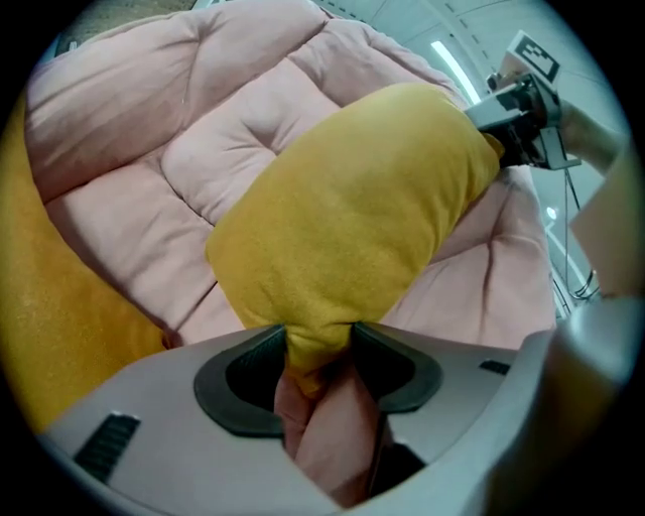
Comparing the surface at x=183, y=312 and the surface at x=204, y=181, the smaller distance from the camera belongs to the surface at x=183, y=312.
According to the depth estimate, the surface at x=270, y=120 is seventeen centimetres from the camera.
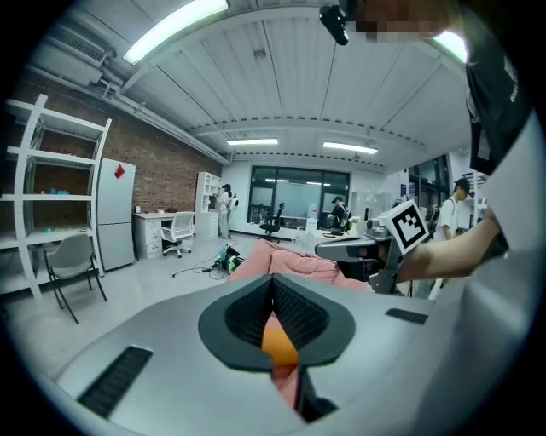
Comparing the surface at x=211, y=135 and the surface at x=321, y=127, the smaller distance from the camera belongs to the surface at x=321, y=127.
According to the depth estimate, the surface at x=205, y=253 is two hundred thirty-three centimetres from the camera.
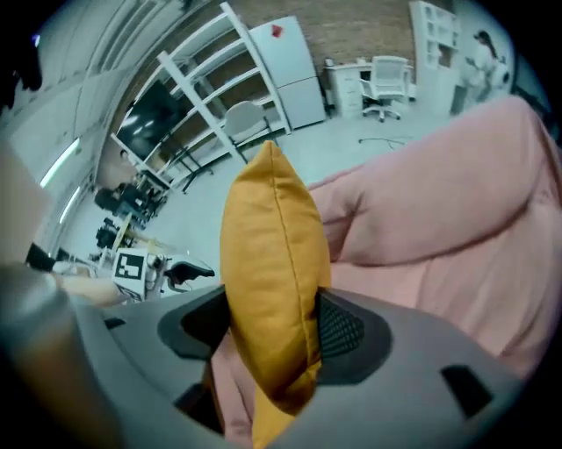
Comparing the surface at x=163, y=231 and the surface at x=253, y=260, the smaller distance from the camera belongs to the surface at x=253, y=260.
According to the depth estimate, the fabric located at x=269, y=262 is eight centimetres from the camera.
